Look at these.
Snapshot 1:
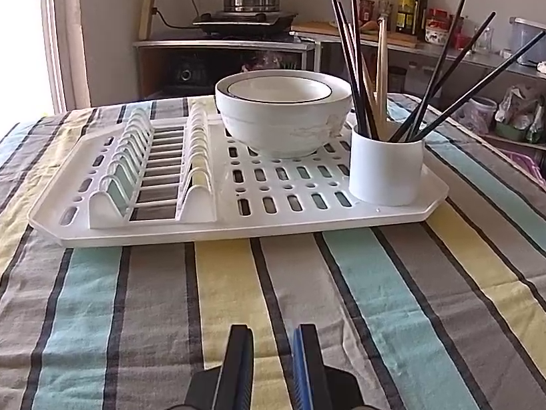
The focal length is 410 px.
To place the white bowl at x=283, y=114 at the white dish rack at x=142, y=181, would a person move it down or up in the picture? Down.
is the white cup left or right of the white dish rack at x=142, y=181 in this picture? Right.
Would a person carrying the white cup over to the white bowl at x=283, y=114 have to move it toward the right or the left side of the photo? Left.
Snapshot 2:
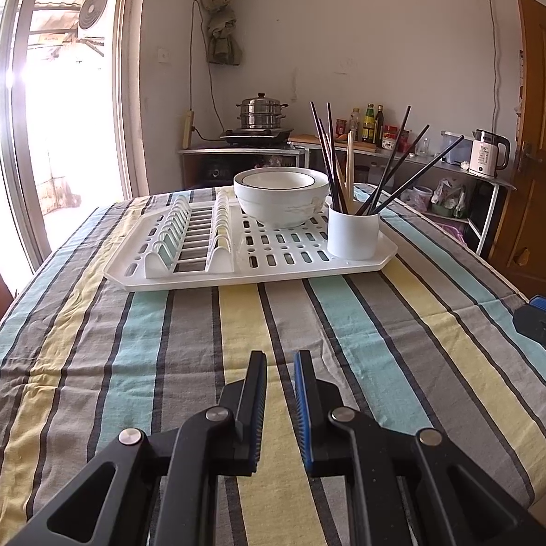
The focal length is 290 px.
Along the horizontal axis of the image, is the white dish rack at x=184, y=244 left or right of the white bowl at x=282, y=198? Left.
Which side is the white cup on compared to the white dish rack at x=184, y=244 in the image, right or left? Right.
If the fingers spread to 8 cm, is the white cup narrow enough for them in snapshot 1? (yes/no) Yes.
